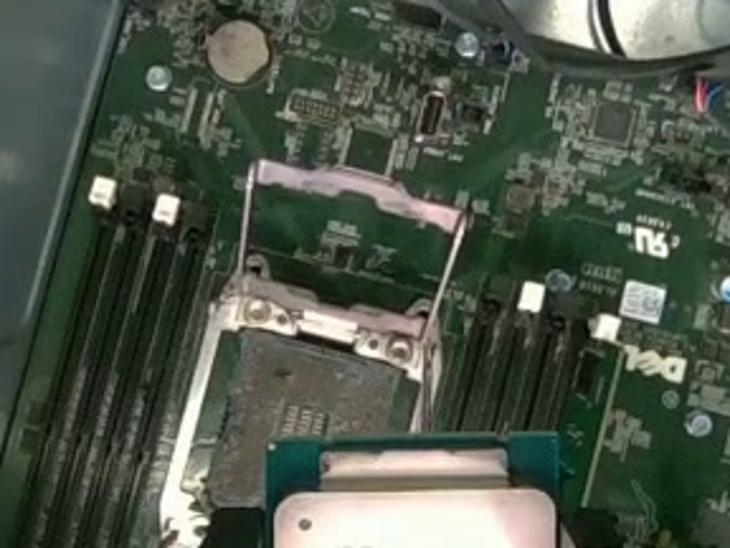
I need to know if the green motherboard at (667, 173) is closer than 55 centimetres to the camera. Yes.
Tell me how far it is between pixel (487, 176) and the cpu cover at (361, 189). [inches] 1.6 inches.
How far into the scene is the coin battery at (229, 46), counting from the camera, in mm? 316 millimetres.
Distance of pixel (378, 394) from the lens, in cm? 32.2 centimetres.
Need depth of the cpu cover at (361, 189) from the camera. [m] 0.322 metres.
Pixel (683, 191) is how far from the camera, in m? 0.322 metres.
